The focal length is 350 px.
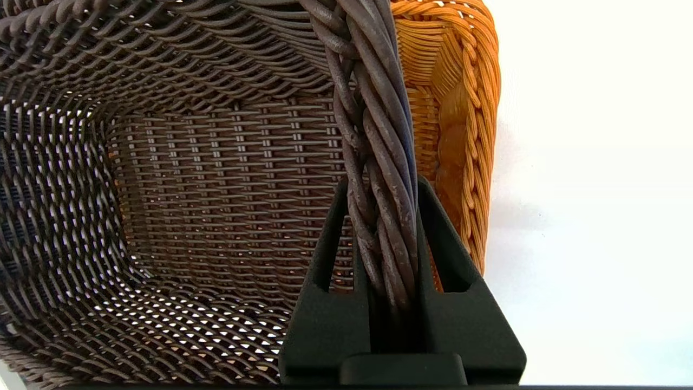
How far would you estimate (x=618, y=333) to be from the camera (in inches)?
11.93

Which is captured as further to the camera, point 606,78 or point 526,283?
point 526,283

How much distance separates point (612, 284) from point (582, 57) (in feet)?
0.650

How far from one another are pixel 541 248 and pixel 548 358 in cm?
11.5

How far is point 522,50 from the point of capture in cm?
27.2

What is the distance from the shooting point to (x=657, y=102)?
10.17 inches

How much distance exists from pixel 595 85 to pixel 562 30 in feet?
0.172

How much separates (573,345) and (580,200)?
14.2 cm

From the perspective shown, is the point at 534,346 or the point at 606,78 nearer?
the point at 606,78

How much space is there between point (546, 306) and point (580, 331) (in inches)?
1.60

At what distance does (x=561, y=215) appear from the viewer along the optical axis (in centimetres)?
29.2

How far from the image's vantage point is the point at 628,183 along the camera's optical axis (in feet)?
0.901

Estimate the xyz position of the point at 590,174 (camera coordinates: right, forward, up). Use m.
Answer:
(0.233, 0.280, 0.028)

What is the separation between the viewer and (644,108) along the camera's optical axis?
26.1 centimetres

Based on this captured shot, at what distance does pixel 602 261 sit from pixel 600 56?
6.82 inches

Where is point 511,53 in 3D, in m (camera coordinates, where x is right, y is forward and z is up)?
(0.161, 0.274, 0.126)

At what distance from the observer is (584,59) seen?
0.263 metres

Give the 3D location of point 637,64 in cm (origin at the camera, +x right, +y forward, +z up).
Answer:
(25.1, 25.6, 11.1)

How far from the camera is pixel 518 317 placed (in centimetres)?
32.0

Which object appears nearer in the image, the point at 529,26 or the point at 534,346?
the point at 529,26

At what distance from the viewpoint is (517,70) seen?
276 millimetres
